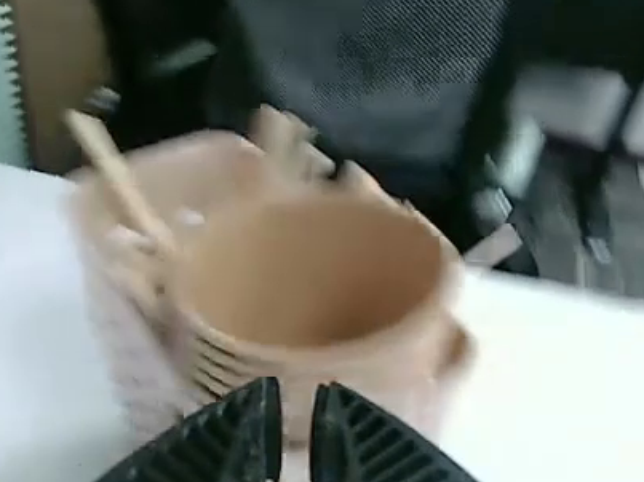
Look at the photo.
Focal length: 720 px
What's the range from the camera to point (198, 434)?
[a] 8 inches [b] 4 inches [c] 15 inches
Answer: b
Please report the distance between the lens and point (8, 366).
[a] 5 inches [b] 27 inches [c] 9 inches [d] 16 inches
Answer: d
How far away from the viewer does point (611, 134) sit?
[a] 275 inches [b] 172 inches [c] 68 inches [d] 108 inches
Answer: c
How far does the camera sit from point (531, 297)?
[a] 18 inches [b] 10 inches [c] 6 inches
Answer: a
